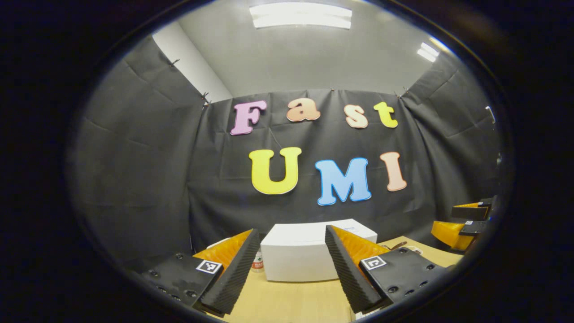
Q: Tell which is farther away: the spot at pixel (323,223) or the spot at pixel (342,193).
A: the spot at pixel (342,193)
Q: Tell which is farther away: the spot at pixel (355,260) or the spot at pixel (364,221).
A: the spot at pixel (364,221)
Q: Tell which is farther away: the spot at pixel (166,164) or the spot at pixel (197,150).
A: the spot at pixel (197,150)
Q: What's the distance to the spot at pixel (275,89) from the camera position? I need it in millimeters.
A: about 2388 mm
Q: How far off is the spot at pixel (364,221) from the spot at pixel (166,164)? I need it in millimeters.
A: about 1378 mm
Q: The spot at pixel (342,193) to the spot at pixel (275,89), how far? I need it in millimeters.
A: about 2456 mm
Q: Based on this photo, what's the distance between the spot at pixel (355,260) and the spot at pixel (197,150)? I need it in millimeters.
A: about 1218 mm
